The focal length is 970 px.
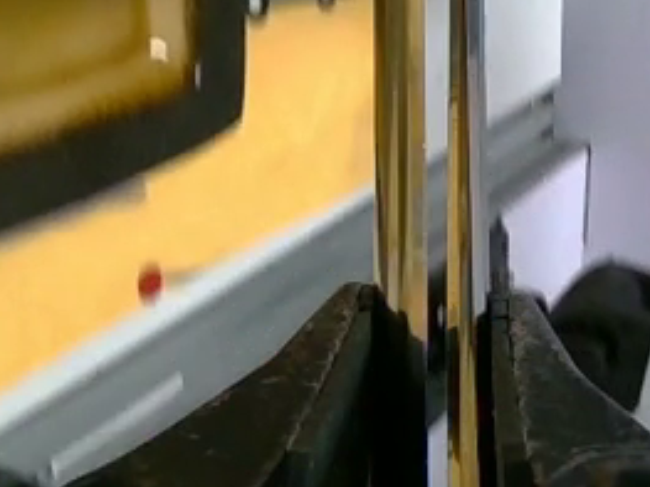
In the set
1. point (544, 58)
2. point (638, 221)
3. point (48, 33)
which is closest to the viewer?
point (48, 33)

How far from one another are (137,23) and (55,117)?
0.051 meters

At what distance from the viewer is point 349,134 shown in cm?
50.9

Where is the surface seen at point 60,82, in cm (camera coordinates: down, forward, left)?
(-5.4, 33.5, 8.6)

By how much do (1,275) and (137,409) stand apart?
93 mm

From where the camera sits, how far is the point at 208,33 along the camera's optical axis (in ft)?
1.222

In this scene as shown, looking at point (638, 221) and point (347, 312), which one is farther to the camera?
point (638, 221)

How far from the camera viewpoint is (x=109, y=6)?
0.348 m

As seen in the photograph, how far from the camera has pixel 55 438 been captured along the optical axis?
0.371 metres

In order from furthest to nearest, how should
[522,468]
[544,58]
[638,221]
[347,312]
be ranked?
1. [638,221]
2. [544,58]
3. [347,312]
4. [522,468]

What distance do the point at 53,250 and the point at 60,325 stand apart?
0.093 ft

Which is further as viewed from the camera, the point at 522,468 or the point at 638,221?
the point at 638,221

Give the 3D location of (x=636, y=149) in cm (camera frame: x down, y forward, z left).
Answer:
(-8.2, 82.2, -27.3)

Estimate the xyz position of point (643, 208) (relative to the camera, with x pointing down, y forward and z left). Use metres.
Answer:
(-0.031, 0.838, -0.285)

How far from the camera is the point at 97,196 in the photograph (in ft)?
1.205

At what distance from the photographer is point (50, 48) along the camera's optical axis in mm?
330

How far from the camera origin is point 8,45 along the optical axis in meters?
0.316

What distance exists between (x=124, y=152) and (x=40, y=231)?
39 millimetres

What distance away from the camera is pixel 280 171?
46.3 cm

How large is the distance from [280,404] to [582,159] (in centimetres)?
78.2

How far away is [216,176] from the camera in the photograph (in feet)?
1.390

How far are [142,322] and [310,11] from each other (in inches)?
6.57

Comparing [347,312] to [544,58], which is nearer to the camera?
[347,312]
